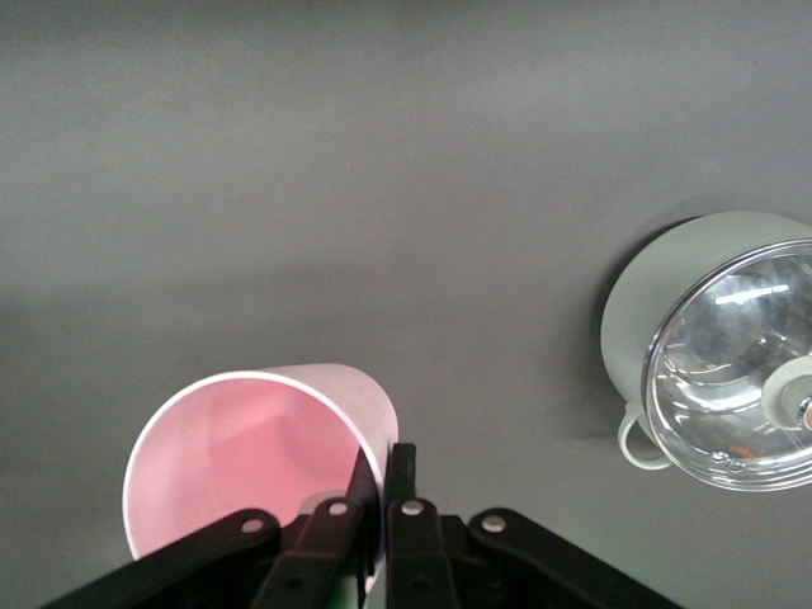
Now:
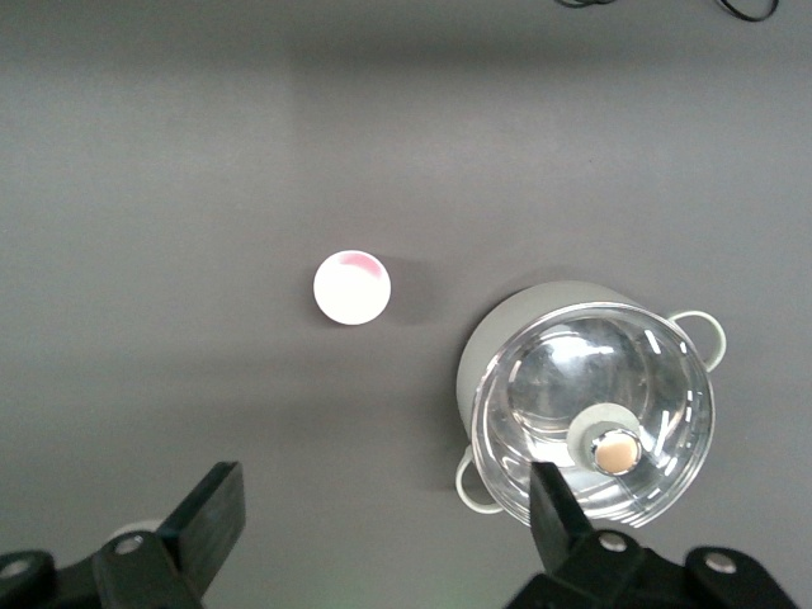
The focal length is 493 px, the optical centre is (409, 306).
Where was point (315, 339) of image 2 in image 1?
[440, 300]
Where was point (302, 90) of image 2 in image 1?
[407, 19]
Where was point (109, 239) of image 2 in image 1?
[213, 217]
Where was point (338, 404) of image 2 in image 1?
[468, 364]
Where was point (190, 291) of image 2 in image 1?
[304, 263]
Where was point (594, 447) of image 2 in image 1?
[803, 407]
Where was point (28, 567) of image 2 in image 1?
on the gripper
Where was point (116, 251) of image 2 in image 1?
[221, 230]
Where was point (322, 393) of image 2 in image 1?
[452, 355]
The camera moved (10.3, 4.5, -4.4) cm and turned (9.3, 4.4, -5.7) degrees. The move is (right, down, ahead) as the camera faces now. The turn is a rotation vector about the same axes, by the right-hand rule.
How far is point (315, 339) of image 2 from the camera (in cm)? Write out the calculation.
Same point in image 1: (440, 300)
Lens distortion: small
Corrected for the turn = (440, 300) rotated by (-9.3, -4.4, 5.7) degrees = (399, 382)
Parallax in x = 399 − 315 = 84 px
Pixels from centre = 399 − 409 = -10 px
Depth = (focal length × move right − pixels from centre × move ahead) ÷ parallax = (493 × 10.3 − (-10) × (-4.4)) ÷ 84 = (5077.9 − 44) ÷ 84 = 5033.9 ÷ 84 = 59.9 cm
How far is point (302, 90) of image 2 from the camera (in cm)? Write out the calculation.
Same point in image 1: (407, 19)
Lens distortion: small
Corrected for the turn = (407, 19) rotated by (-9.3, -4.4, 5.7) degrees = (393, 117)
Parallax in x = 393 − 302 = 91 px
Pixels from centre = 393 − 409 = -16 px
Depth = (focal length × move right − pixels from centre × move ahead) ÷ parallax = (493 × 10.3 − (-16) × (-4.4)) ÷ 91 = (5077.9 − 70.4) ÷ 91 = 5007.5 ÷ 91 = 55.0 cm
